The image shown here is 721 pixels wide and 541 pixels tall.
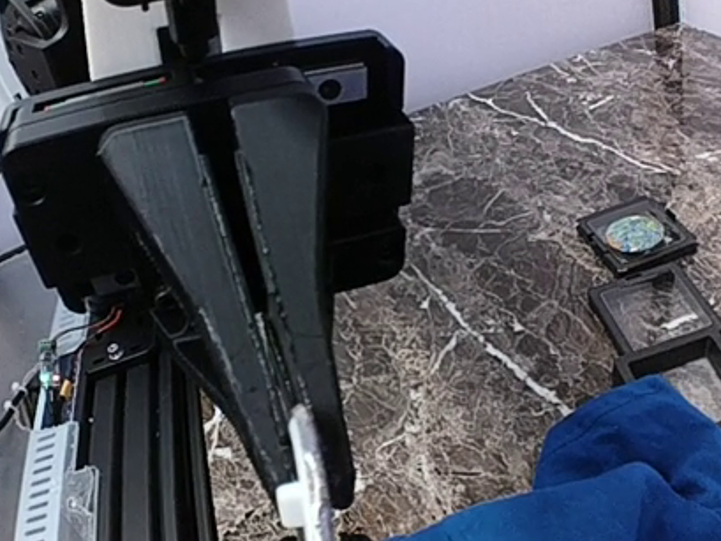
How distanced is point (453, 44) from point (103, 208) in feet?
2.045

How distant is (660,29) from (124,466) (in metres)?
0.808

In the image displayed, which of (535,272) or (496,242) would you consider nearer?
(535,272)

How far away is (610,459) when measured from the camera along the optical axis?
272 mm

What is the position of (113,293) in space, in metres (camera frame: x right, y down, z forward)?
(-0.070, 0.007, 0.161)

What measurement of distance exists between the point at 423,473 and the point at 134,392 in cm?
23.3

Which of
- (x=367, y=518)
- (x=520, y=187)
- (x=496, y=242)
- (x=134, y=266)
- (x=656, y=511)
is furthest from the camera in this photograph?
(x=520, y=187)

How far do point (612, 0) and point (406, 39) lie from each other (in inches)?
11.95

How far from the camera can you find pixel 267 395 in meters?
0.094

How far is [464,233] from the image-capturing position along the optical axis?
0.482 metres

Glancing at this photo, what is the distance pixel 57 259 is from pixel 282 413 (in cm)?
8.4

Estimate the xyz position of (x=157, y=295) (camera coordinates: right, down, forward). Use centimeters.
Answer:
(-5.4, 0.7, 15.6)

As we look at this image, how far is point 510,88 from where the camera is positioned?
2.201 feet

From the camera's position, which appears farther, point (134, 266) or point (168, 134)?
point (134, 266)

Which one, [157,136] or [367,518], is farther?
[367,518]

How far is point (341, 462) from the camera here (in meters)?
0.093

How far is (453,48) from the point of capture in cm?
68.0

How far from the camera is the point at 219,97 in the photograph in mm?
121

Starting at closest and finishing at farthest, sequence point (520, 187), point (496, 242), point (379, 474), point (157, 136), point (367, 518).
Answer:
point (157, 136) → point (367, 518) → point (379, 474) → point (496, 242) → point (520, 187)

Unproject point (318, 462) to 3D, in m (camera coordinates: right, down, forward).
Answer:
(-0.006, 0.028, 0.085)

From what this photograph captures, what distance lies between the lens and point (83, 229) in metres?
0.136

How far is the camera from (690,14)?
2.308 ft

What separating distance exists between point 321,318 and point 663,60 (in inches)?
27.48
